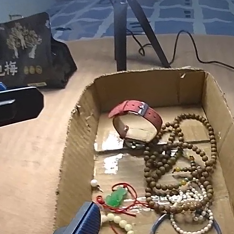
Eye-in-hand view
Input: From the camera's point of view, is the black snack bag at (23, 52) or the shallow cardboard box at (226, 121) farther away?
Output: I'd go with the black snack bag.
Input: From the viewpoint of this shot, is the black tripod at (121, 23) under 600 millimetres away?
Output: yes
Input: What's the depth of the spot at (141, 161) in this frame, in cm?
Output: It's roughly 27.8 centimetres from the lens.
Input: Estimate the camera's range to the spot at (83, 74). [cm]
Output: Approximately 46.7 centimetres.
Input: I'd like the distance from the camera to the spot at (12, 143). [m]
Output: Roughly 0.356 metres from the viewpoint.
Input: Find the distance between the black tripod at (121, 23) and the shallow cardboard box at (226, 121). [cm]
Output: Just about 23.0 centimetres.
